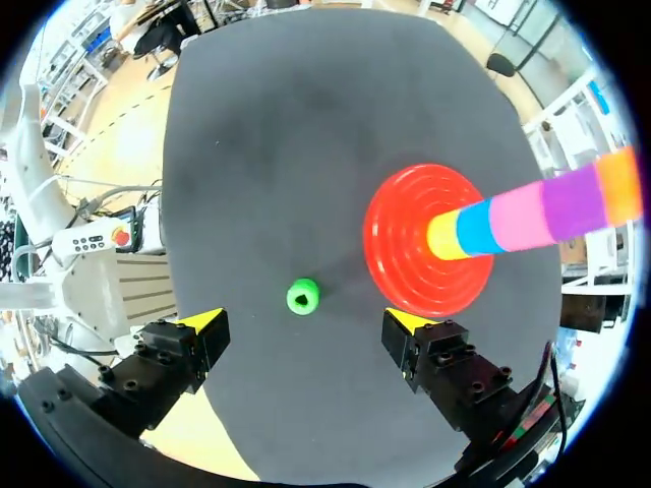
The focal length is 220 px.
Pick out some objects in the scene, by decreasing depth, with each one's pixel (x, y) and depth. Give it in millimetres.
- red plate: [399, 259]; 190 mm
- green ring: [303, 296]; 169 mm

